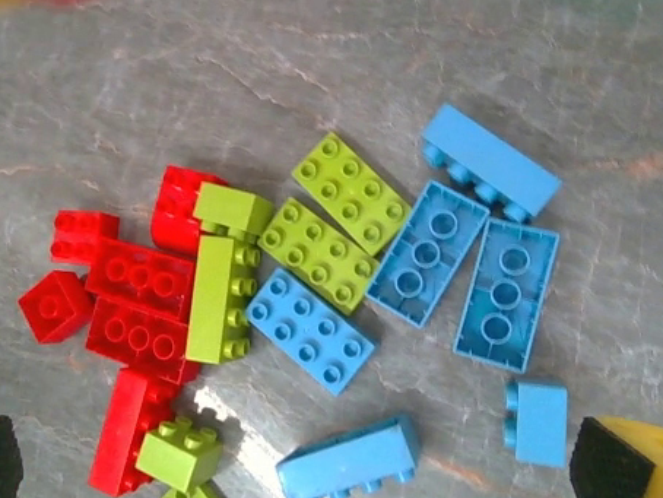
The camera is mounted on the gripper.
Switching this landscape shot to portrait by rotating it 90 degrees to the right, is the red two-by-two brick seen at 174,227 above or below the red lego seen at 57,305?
Below.
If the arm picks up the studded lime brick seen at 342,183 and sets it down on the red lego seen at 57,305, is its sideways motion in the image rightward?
No.
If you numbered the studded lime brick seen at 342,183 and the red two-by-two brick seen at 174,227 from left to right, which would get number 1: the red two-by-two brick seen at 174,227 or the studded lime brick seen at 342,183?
The red two-by-two brick.
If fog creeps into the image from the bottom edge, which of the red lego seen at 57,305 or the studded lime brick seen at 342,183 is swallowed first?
The red lego.
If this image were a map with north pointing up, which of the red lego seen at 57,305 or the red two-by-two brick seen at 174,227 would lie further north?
The red two-by-two brick.
